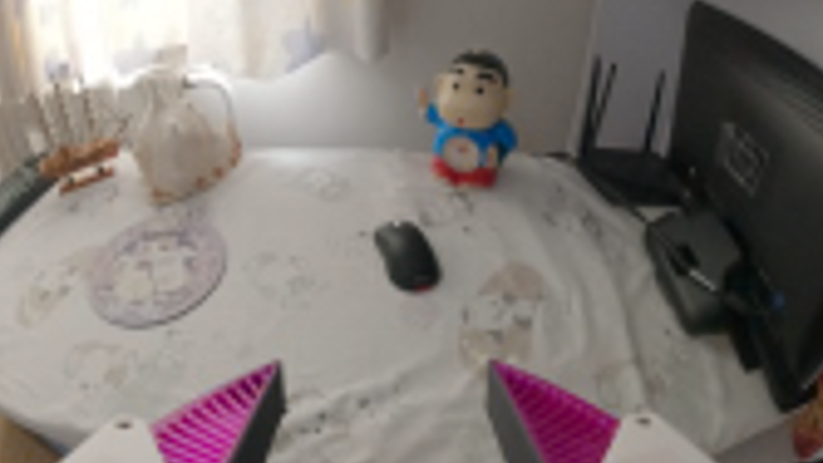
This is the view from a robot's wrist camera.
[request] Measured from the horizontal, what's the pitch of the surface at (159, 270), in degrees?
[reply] 1°
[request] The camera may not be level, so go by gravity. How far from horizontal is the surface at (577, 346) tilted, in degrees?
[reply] 0°
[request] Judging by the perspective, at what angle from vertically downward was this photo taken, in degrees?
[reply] 49°
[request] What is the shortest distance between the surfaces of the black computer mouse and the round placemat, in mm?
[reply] 213 mm
